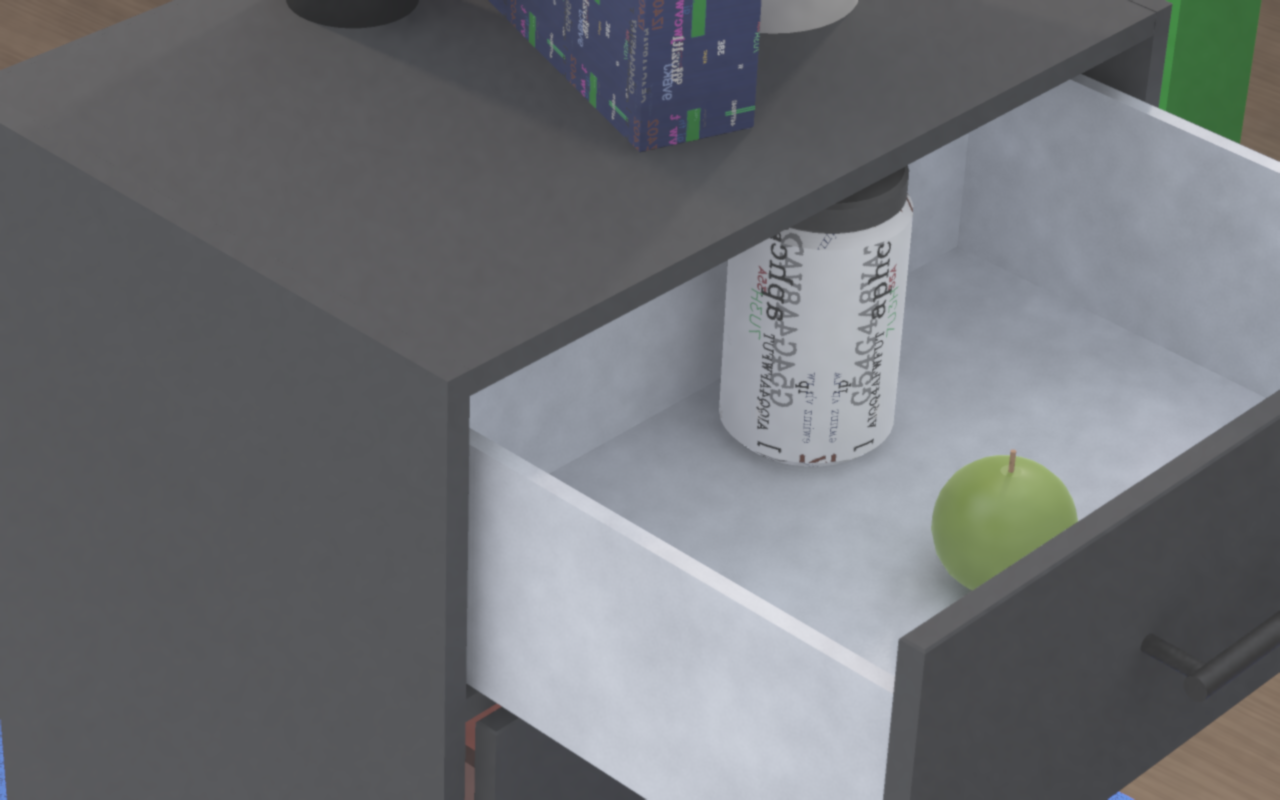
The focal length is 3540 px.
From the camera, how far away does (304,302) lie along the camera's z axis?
54.19 inches

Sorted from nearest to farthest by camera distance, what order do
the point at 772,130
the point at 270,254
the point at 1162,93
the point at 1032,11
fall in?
the point at 270,254
the point at 772,130
the point at 1032,11
the point at 1162,93

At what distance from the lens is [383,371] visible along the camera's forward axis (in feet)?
4.453

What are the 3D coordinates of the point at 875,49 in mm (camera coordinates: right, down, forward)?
(104, -155, 1566)

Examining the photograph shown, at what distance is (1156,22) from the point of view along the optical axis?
1610 millimetres

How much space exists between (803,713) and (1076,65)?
40.9 cm

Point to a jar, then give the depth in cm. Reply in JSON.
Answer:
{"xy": [819, 330], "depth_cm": 152.1}

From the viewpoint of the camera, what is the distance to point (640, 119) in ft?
4.830

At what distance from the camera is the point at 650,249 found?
1417 millimetres

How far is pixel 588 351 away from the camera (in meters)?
1.540

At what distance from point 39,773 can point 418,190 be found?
401 mm

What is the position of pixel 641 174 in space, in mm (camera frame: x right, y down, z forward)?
(1, -93, 1467)

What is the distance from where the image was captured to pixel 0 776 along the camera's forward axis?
2127 mm

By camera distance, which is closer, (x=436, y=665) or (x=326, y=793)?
(x=436, y=665)

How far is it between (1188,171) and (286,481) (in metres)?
0.450

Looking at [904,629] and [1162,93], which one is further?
[1162,93]

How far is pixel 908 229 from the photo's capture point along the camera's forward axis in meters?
1.523

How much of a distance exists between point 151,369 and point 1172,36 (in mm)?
1768
